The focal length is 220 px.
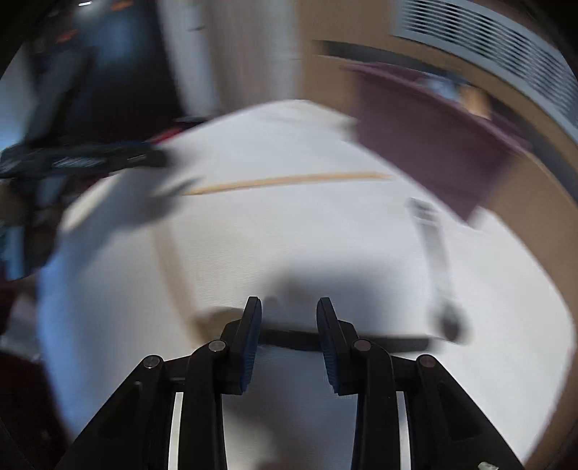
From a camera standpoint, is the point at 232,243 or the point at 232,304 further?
the point at 232,243

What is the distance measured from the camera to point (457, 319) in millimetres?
118

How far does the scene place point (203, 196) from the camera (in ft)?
0.653

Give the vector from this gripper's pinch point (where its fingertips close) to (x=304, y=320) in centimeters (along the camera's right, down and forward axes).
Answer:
(0.9, 1.0, 0.2)

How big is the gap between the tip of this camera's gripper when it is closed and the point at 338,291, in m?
0.034

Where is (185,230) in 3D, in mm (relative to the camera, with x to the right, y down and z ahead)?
(-88, -12, 177)

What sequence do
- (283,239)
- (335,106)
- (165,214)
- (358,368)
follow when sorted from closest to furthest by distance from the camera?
1. (358,368)
2. (283,239)
3. (165,214)
4. (335,106)

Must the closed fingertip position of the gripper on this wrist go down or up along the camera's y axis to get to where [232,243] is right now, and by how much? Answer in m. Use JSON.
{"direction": "up", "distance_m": 0.037}

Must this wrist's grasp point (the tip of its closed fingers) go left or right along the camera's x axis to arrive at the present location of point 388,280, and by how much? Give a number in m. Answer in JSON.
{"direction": "right", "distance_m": 0.068}

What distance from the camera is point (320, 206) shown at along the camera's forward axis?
0.599 ft

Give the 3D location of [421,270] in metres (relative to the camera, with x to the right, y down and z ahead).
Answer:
(0.099, 0.019, 0.143)

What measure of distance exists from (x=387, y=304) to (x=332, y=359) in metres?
0.073

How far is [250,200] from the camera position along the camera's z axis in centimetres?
19.1

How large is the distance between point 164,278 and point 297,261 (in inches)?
4.04

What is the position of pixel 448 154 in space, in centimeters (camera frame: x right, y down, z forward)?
(13.8, -7.7, 14.4)

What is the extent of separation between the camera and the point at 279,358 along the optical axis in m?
0.118

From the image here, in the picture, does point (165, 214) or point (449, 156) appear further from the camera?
point (165, 214)

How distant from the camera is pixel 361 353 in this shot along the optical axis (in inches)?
2.81

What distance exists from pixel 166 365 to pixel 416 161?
0.242 m

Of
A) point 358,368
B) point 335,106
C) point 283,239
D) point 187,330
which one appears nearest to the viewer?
point 358,368

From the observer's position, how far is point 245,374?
0.070m

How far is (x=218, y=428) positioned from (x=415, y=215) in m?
0.199

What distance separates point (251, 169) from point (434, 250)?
0.187m

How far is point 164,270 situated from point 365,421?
0.166 m

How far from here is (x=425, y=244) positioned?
0.508 feet

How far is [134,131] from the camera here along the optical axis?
1.144 m
